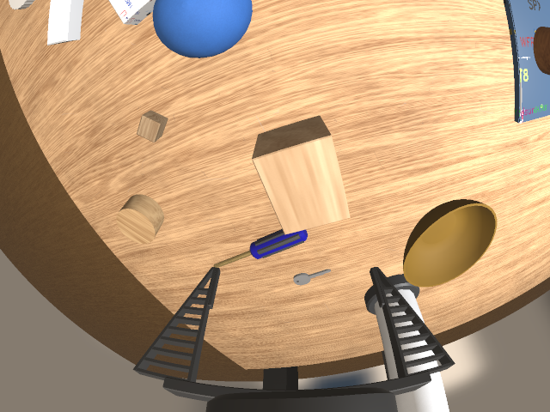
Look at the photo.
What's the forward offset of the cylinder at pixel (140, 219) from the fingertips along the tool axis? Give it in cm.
About 8.3 centimetres.

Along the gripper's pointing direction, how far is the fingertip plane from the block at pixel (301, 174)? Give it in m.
About 0.057 metres.

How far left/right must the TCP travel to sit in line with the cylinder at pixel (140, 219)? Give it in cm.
Left 15.7 centimetres.

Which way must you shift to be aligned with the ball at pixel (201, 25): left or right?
Left.

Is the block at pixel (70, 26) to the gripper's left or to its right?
Left.

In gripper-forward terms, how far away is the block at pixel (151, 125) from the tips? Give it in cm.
About 9.2 centimetres.

